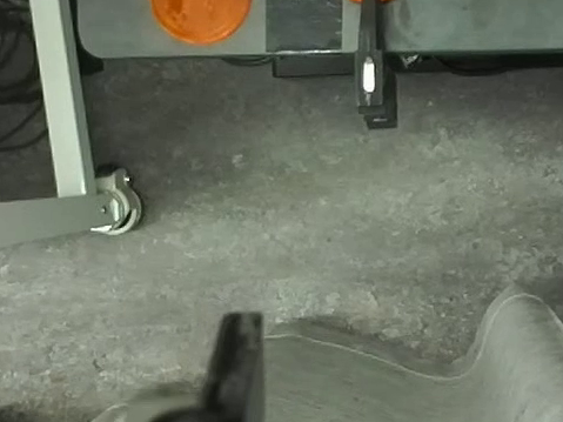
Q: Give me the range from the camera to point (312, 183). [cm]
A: 154.7 centimeters
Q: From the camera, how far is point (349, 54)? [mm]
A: 575 millimeters
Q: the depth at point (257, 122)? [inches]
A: 61.1 inches
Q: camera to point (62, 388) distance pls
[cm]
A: 167.0 centimeters
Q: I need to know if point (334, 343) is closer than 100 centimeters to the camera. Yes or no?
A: no
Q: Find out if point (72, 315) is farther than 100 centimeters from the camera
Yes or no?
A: yes
